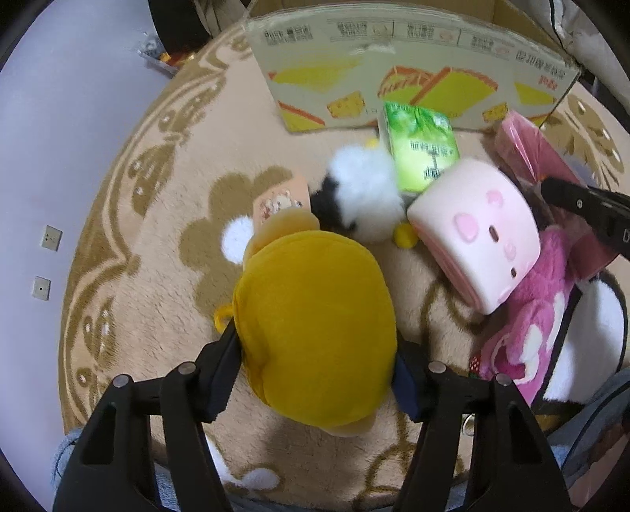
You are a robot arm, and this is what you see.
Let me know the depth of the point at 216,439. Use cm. It's 13.7cm away.
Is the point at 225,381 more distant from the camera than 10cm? No.
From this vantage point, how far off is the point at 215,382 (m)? The point at 215,382 sits about 0.070m away.
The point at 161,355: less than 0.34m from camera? Yes.
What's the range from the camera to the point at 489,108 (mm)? That's 127mm.
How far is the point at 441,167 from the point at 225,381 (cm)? About 16.4cm apart.
